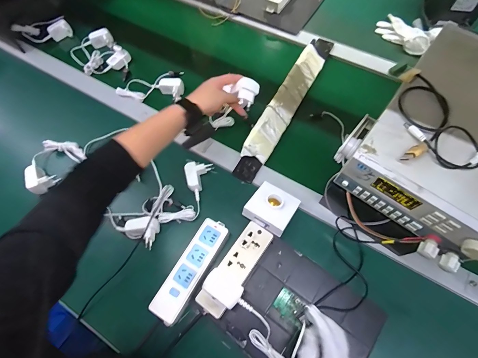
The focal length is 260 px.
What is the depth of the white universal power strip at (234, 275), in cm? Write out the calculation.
Edge pixels: (261, 226), (207, 312)
Physical span ≈ 18.4 cm
Span in pixels = √((261 − 207)² + (312 − 226)²) = 102 px
Distance = focal length × physical span / span in pixels = 260 × 18.4 / 102 = 46.9 cm
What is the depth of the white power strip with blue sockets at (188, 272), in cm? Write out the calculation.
Edge pixels: (221, 222), (159, 318)
Physical span ≈ 21.8 cm
Span in pixels = √((221 − 159)² + (318 − 222)²) = 114 px
Distance = focal length × physical span / span in pixels = 260 × 21.8 / 114 = 49.7 cm
